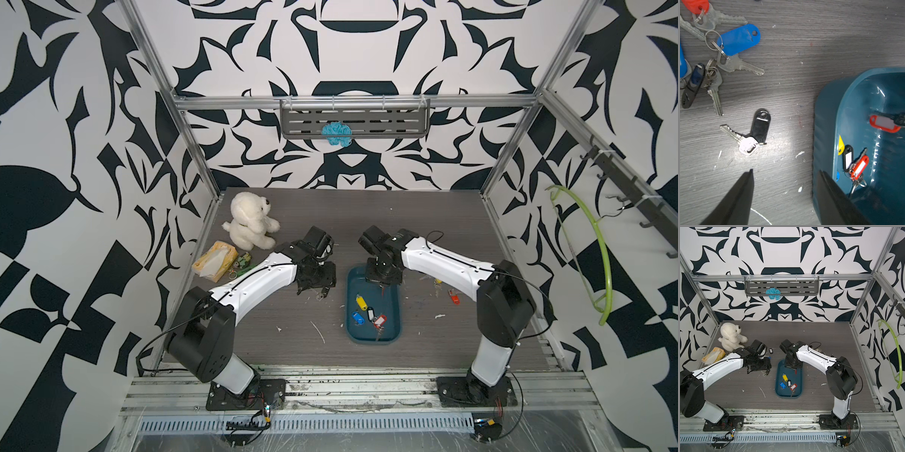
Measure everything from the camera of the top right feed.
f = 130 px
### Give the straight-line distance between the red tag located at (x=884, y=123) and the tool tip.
roughly 7.2 inches

